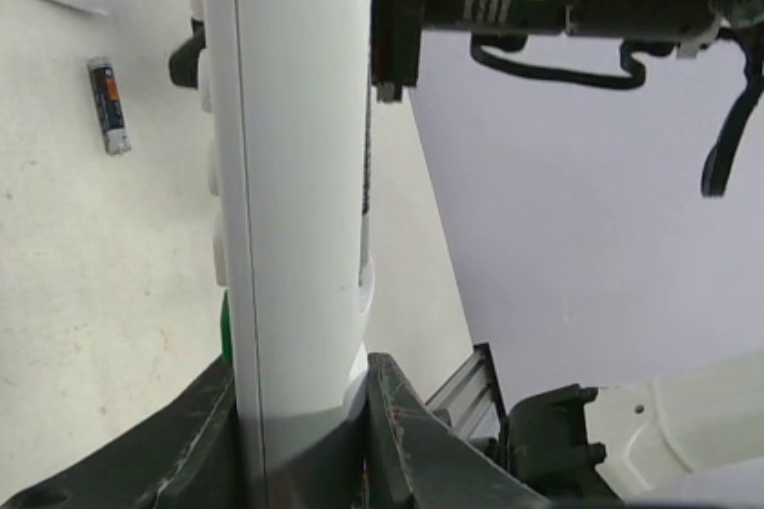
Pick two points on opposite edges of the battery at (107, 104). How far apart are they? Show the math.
Real size ≈ 4.5 cm
Opposite edges: (97, 57), (119, 154)
Size in pixels = √((119 − 97)² + (154 − 57)²) = 99 px
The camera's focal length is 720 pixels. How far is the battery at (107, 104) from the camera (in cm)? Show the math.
Distance from the camera = focal length × real size ÷ size in pixels = 720 × 4.5 ÷ 99 = 32.7 cm
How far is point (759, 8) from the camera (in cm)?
23.3
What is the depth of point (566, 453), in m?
0.472
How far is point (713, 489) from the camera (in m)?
0.760
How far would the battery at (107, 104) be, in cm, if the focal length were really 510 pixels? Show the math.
Distance from the camera = focal length × real size ÷ size in pixels = 510 × 4.5 ÷ 99 = 23.2 cm
